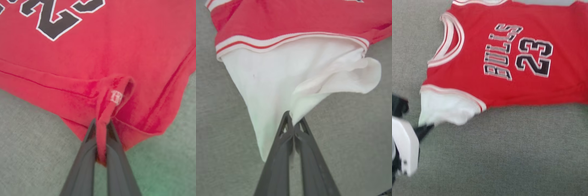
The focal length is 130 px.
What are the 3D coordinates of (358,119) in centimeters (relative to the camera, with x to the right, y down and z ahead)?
(8.3, 2.7, 17.3)

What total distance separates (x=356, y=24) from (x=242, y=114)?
0.596ft

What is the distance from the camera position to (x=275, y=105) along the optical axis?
14.3cm

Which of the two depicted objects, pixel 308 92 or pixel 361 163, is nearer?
pixel 308 92

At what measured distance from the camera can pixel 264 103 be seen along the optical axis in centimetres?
14.3

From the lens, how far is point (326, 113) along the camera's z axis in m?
0.166

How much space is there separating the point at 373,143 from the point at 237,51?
0.201 meters

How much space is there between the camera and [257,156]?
0.503ft

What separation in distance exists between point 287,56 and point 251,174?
0.139 metres

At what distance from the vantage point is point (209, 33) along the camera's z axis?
15.9cm

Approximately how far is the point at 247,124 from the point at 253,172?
5.5 centimetres

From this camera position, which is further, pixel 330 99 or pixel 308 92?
pixel 330 99

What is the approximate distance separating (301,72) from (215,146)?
12.4cm

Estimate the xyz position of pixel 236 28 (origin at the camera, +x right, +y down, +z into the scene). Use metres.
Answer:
(-0.060, -0.073, 0.136)

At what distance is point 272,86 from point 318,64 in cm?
5.9

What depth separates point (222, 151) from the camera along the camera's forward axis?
0.483ft

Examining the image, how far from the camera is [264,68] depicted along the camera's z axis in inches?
5.66

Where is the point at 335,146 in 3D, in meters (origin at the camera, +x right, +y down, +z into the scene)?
(0.051, 0.060, 0.168)

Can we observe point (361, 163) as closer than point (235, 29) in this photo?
No

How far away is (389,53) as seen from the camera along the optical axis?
0.612ft

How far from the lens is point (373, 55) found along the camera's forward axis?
18.2 centimetres
